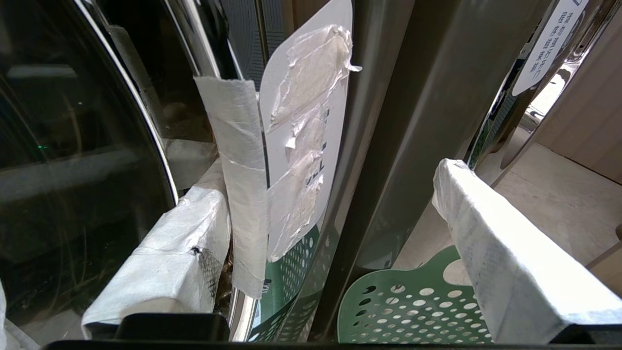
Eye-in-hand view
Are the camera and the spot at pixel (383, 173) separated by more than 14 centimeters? yep
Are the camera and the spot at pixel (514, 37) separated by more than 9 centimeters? yep
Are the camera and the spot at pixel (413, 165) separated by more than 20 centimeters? yep
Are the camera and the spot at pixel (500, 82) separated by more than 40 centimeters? nope
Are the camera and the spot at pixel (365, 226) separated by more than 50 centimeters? nope
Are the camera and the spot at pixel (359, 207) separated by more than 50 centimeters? nope
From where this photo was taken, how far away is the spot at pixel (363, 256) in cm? 33.5
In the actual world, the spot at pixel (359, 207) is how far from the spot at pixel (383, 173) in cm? 4.8
